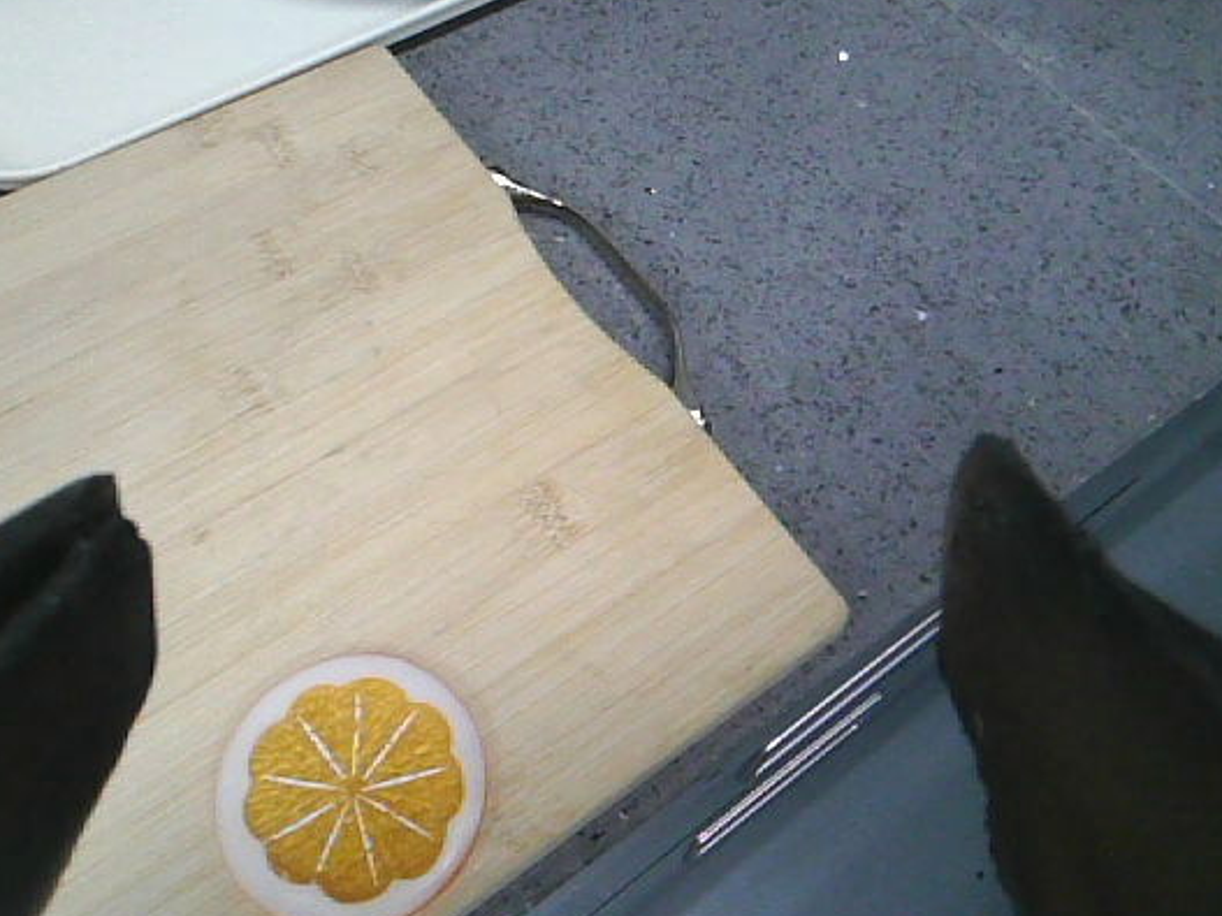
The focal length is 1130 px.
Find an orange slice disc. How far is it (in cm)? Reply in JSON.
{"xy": [351, 778], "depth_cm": 25.0}
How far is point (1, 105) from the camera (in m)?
0.379
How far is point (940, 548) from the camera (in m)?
0.293
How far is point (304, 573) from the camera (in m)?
0.279
